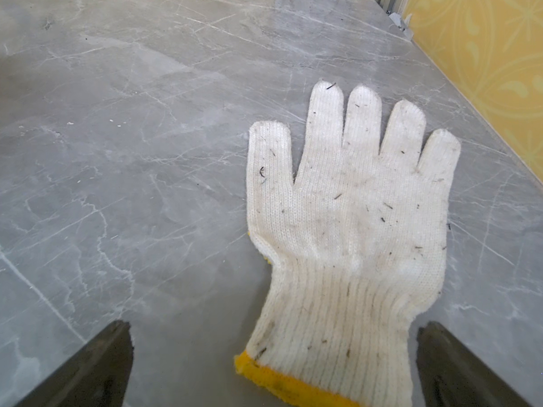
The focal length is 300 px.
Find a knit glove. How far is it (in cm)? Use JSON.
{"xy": [350, 221], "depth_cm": 18.9}
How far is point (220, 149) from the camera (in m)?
0.228
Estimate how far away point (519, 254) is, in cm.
19.6
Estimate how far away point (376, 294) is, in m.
0.161
